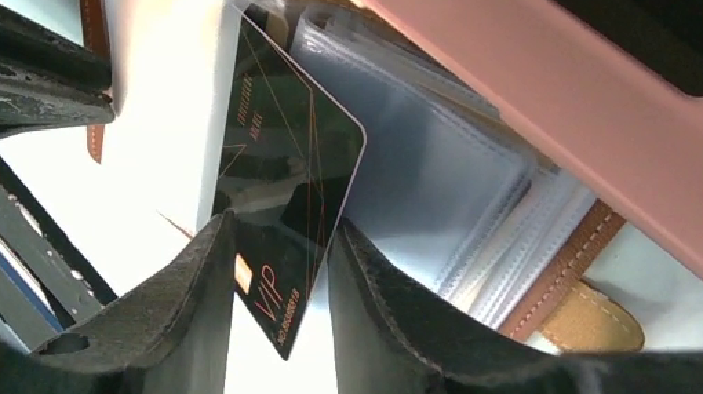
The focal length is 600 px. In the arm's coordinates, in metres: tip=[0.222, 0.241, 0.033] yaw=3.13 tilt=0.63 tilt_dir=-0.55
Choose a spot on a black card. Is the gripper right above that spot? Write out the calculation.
Black card: at (292, 145)
Where the gripper would land: (282, 224)
Gap right in the picture ≈ 0.001 m
Gap up in the picture ≈ 0.021 m
Picture right, in the arm's axes = (cos(yaw), sin(yaw)) = (cos(3.13), sin(3.13)) = (-1.000, 0.012)
Picture up, in the arm's axes = (-sin(yaw), cos(yaw)) = (-0.012, -1.000)
Move = gap right · picture right + gap up · picture up = 0.001 · (-1.000, 0.012) + 0.021 · (-0.012, -1.000) = (-0.001, -0.021) m
New position = tip + move = (0.222, 0.241) + (-0.001, -0.021) = (0.221, 0.220) m
Length of the move = √((-0.001)² + (-0.021)²) = 0.021 m
Lined up (within 0.02 m)? 0.021 ≥ 0.02, so no
